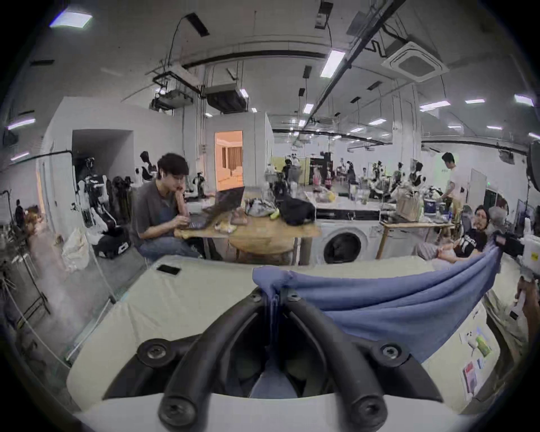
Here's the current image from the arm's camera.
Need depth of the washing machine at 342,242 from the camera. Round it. 124 centimetres.
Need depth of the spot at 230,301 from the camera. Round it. 71 centimetres.
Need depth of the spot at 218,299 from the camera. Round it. 72 centimetres.
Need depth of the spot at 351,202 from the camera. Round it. 130 centimetres.
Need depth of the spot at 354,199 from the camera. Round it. 128 centimetres.
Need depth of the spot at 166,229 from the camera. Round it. 104 centimetres.
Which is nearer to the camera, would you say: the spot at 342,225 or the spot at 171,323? The spot at 171,323.
